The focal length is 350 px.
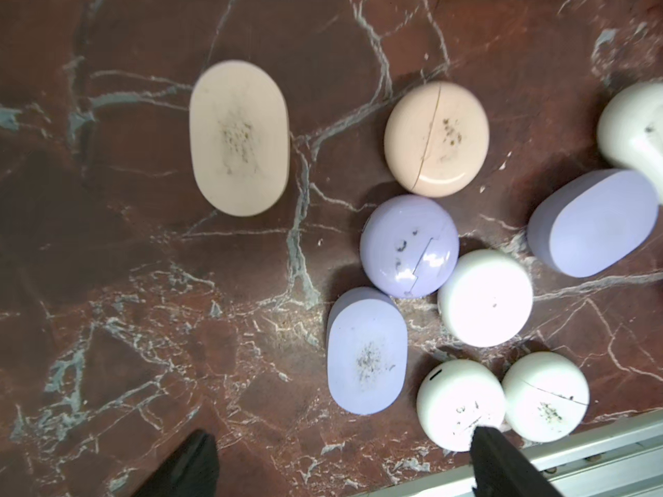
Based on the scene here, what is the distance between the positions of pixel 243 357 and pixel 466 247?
136 mm

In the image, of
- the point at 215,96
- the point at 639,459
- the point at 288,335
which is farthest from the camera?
the point at 639,459

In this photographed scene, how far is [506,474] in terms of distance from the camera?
2.94 inches

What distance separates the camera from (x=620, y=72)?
6.92 inches

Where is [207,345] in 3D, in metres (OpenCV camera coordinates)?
(-0.067, 0.049, 0.192)

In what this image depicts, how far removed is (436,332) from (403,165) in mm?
96

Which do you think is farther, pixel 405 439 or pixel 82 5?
pixel 405 439

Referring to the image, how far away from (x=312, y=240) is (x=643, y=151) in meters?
0.17

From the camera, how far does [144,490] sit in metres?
0.07

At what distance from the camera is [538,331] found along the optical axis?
205 millimetres

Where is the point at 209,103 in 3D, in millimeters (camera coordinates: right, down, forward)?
(-49, -55, 143)

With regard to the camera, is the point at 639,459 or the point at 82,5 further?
the point at 639,459

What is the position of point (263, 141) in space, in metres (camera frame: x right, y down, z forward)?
(-0.028, -0.042, 0.146)

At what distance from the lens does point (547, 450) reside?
0.22m

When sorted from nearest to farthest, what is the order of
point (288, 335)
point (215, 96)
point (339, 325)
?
point (215, 96) < point (339, 325) < point (288, 335)

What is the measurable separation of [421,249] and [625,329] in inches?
5.98

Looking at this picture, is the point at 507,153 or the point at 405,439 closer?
the point at 507,153

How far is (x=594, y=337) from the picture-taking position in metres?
0.21

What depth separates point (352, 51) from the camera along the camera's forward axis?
166mm

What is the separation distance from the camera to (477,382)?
18.8 centimetres

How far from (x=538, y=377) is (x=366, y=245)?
4.79 inches

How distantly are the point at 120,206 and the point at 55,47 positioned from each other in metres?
0.07

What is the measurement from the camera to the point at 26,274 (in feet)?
0.58
